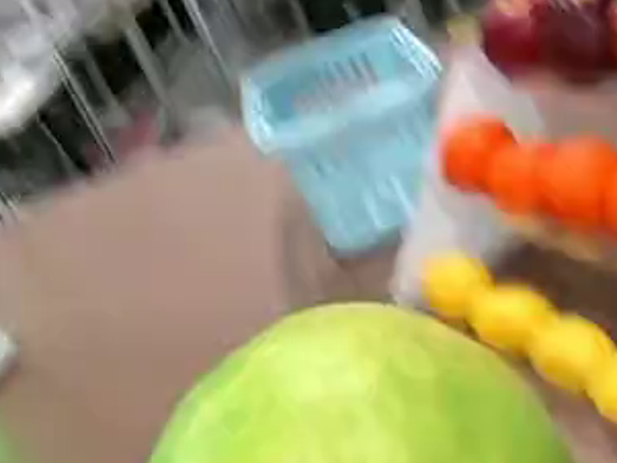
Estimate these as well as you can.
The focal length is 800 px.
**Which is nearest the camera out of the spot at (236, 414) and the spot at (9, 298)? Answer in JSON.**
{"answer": "spot at (236, 414)"}

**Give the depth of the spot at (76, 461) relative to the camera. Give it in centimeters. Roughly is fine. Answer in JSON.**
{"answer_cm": 76}

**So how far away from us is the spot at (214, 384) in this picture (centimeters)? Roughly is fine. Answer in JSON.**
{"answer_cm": 14}

